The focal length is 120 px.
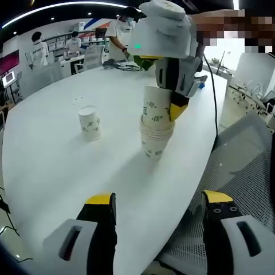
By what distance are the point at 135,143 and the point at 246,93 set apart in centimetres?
449.3

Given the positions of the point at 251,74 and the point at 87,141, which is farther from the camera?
the point at 251,74

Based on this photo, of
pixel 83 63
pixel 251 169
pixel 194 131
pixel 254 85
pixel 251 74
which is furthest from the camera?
pixel 251 74

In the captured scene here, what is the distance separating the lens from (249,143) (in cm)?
22.5

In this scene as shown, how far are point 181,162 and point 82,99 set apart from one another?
1.721 feet

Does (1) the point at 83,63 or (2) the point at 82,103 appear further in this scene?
(1) the point at 83,63

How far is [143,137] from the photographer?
0.827 ft

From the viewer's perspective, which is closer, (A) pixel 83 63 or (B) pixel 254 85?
(A) pixel 83 63

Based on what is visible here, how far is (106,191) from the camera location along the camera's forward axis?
23.8cm

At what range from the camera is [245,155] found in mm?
219

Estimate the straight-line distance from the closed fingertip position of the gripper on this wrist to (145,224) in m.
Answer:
0.133

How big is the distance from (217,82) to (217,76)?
0.509 m

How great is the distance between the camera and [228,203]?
0.210ft

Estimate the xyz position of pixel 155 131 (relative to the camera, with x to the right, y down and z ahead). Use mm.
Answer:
(34, -11, 226)

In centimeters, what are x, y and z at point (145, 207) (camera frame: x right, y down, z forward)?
(1.1, 14.0, 21.5)

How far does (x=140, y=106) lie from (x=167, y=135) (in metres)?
0.286

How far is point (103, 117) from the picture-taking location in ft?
1.388

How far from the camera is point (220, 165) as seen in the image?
0.917 ft

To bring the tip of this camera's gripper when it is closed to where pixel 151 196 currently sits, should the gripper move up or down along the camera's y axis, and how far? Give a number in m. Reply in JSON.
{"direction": "down", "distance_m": 0.074}

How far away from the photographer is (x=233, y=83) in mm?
3317

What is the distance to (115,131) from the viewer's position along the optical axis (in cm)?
37.0

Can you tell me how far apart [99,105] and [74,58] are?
118.92 inches

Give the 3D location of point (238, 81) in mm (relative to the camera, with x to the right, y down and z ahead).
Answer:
(3914, -2293, 3167)

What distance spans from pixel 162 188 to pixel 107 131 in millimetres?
231

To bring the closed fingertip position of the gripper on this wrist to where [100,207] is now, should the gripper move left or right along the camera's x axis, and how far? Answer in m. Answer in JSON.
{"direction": "left", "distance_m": 0.050}

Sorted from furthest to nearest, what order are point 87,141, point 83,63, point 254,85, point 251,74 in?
point 251,74, point 254,85, point 83,63, point 87,141

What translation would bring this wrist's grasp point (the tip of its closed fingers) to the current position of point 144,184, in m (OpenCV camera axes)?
(-0.005, 0.054, 0.128)
